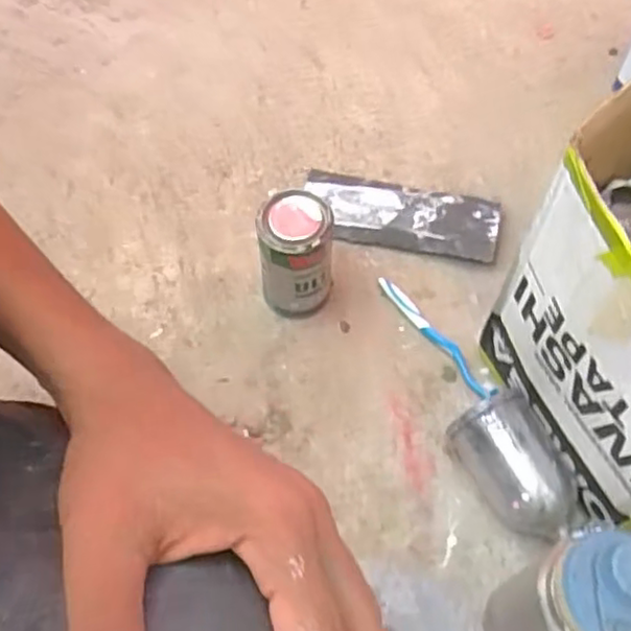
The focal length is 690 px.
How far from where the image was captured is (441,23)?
3.210 ft

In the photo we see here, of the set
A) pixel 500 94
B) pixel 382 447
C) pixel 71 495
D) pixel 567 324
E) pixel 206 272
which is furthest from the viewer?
pixel 500 94

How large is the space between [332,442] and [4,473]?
16.70 inches

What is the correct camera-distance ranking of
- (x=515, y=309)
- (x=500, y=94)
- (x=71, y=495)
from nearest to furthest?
1. (x=71, y=495)
2. (x=515, y=309)
3. (x=500, y=94)

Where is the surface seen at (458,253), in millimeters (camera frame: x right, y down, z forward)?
(158, -71, 768)

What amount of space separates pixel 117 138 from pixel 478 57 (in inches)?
19.68

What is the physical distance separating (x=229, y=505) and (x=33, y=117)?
2.596 feet

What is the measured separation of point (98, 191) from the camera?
83.0 cm

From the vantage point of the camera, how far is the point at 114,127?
33.33 inches

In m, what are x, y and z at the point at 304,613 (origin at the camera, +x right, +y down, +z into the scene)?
(-0.004, 0.095, 0.233)

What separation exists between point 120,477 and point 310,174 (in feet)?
2.107

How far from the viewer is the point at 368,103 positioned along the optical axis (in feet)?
2.948

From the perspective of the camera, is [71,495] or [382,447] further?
[382,447]

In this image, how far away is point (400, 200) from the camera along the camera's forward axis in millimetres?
798

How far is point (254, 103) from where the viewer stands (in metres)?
0.895

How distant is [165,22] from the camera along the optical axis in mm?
961

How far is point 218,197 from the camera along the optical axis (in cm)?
82.1

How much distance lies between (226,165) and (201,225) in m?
0.086

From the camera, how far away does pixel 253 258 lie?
0.781m

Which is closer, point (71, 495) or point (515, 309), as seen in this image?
point (71, 495)

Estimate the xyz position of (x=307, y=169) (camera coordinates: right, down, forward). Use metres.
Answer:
(-0.010, -0.183, 0.846)

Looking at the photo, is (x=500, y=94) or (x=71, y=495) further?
(x=500, y=94)

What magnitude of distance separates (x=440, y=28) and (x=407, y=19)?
0.049 m
